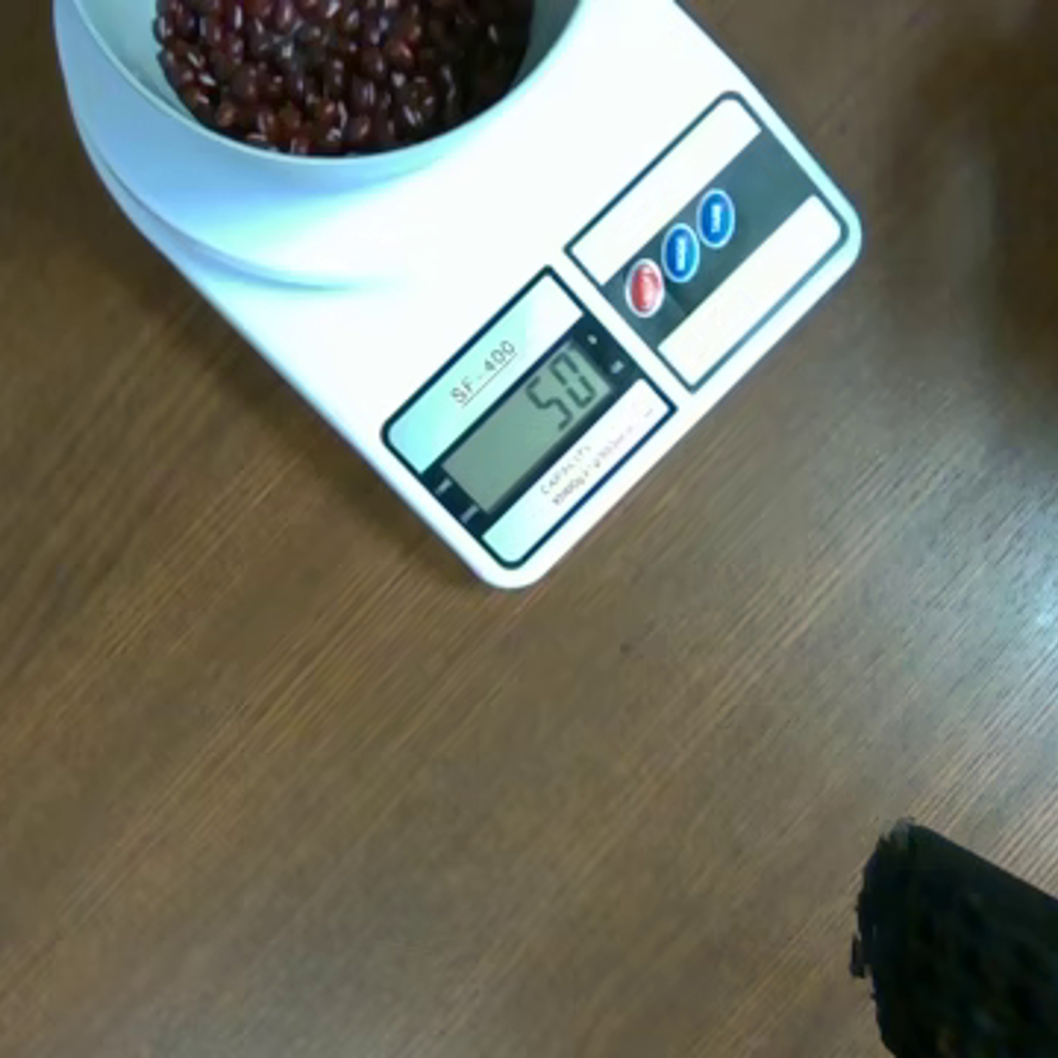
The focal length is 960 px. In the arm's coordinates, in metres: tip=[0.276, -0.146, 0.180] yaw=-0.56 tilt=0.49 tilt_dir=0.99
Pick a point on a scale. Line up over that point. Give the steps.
Scale: at (512, 304)
Going straight down, the gripper lands at: (422, 667)
Error right in the image ~ 0.024 m
Error up in the image ~ 0.103 m
Image right, in the arm's axes = (cos(yaw), sin(yaw)) = (cos(-0.56), sin(-0.56)) = (0.847, -0.531)
Image up, in the arm's axes = (-sin(yaw), cos(yaw)) = (0.531, 0.847)
Move = error right * image right + error up * image up = 0.024 * (0.847, -0.531) + 0.103 * (0.531, 0.847) = (0.075, 0.074) m
Goal = tip + move = (0.276, -0.146) + (0.075, 0.074) = (0.351, -0.072) m
Distance to move = sqrt(0.075**2 + 0.074**2) = 0.105 m
Lined up before moving (within 0.02 m)? 0.105 >= 0.02, so no
